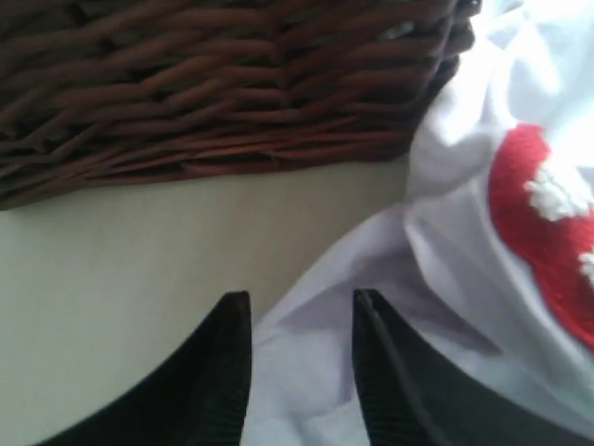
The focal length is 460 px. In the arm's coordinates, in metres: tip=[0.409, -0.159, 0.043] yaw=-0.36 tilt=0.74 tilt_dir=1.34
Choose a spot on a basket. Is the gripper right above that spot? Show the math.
Basket: at (124, 92)
Where the gripper would land: (317, 341)
Offset right in the picture ≈ -0.055 m
Offset up in the picture ≈ 0.073 m
Picture right, in the arm's axes = (cos(yaw), sin(yaw)) = (cos(-0.36), sin(-0.36)) = (0.936, -0.352)
Picture up, in the arm's axes = (-sin(yaw), cos(yaw)) = (0.352, 0.936)
Move = offset right × picture right + offset up × picture up = -0.055 × (0.936, -0.352) + 0.073 × (0.352, 0.936) = (-0.026, 0.088) m
Goal = tip + move = (0.409, -0.159) + (-0.026, 0.088) = (0.383, -0.071) m
Length of the move = √((-0.026)² + 0.088²) = 0.092 m
Lined up (within 0.02 m)? 0.092 ≥ 0.02, so no
